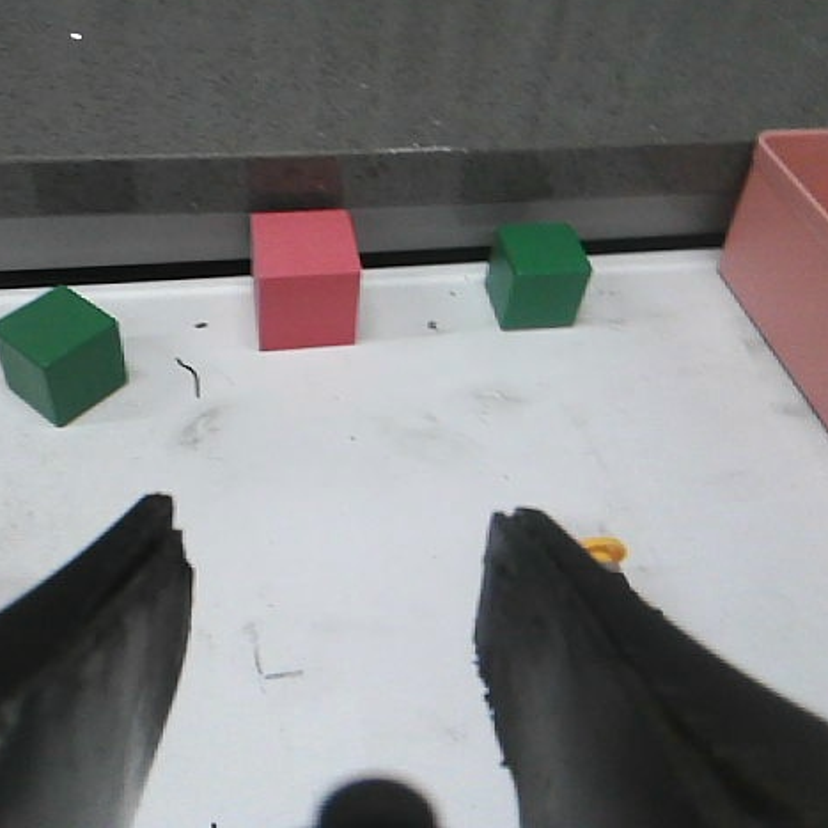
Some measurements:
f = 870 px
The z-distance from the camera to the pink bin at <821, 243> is 488 mm.
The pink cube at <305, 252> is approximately 59 mm in width.
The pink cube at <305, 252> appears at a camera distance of 495 mm.
